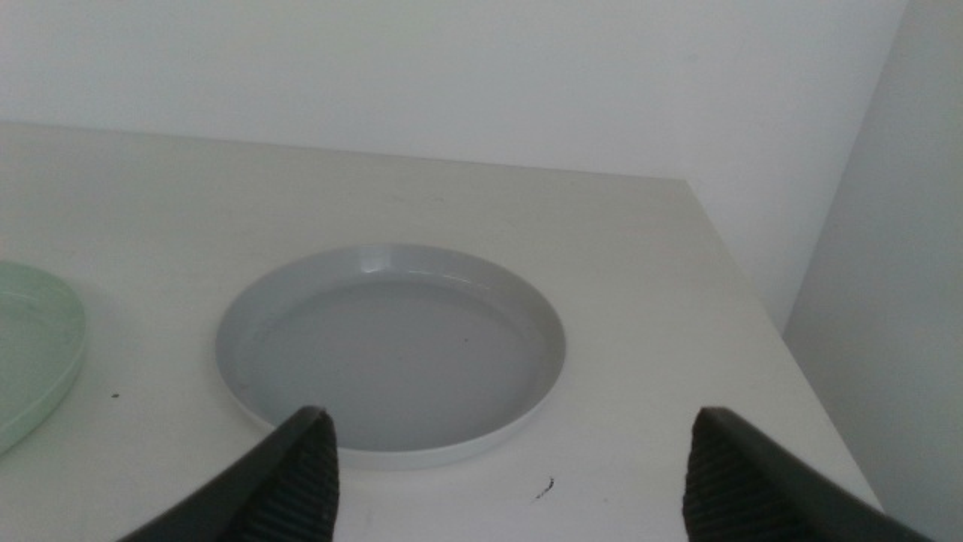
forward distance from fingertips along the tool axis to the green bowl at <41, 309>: 26.0 cm
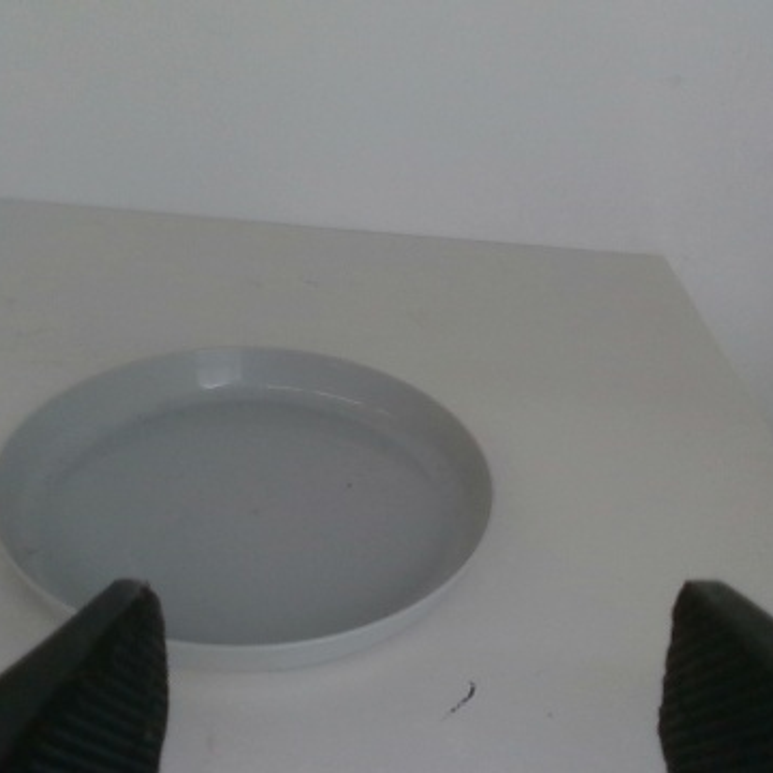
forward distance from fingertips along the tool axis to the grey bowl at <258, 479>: 26.4 cm
